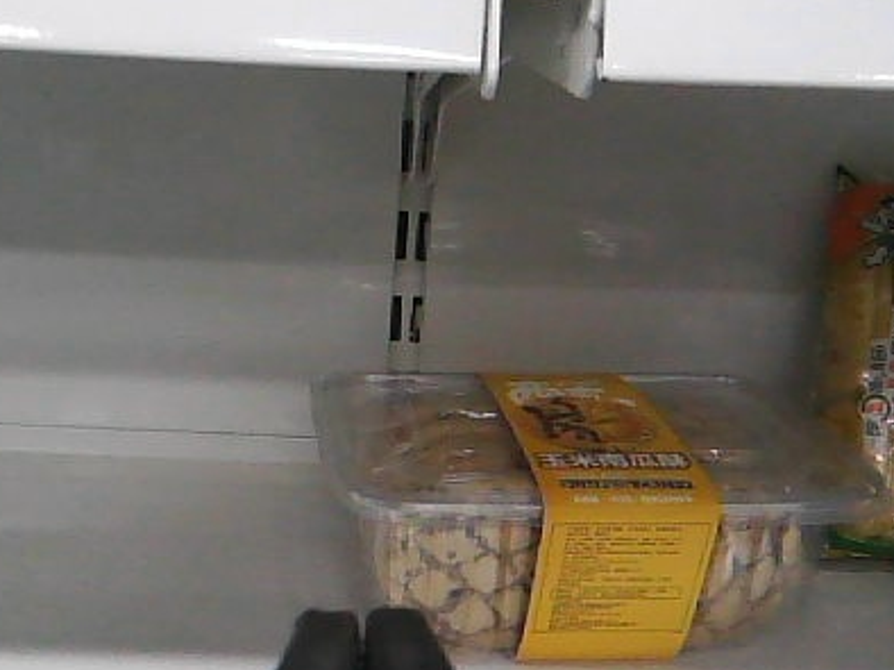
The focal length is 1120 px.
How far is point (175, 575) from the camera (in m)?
0.556
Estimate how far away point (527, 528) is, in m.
0.451
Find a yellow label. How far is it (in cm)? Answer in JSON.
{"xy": [629, 503], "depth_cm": 44.8}
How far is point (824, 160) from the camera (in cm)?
61.0
